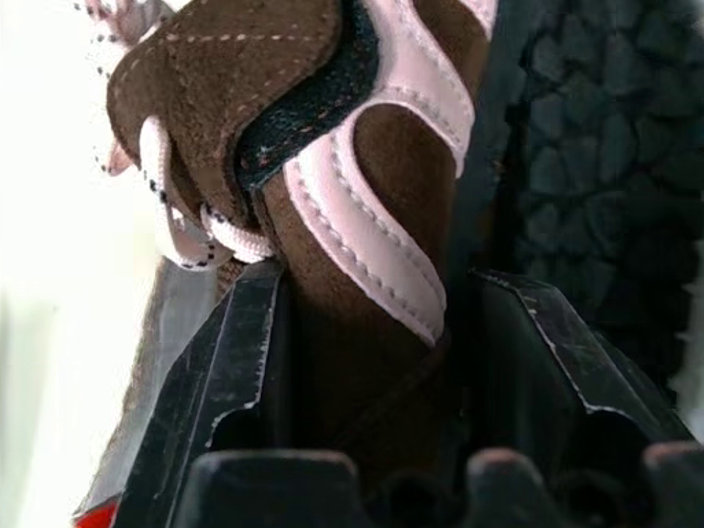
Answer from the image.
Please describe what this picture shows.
The picture shows a close view of a brown shoe with pale pink trim and laces positioned between the black fingers of a gripper, with a bright area on the left and a dark textured surface on the right.

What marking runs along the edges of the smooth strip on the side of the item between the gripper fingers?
Lines of stitching run along the edges of the strip.

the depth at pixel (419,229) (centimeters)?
Close to 8.3 centimeters.

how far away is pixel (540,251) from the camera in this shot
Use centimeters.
I'd say 10.5 centimeters.

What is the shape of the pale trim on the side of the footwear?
The trim forms a curved, looping band.

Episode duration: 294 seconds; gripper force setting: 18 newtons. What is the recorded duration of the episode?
The recorded duration of the episode is 294 seconds.

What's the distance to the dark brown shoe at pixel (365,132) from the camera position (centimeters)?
Its depth is about 8.0 centimeters.

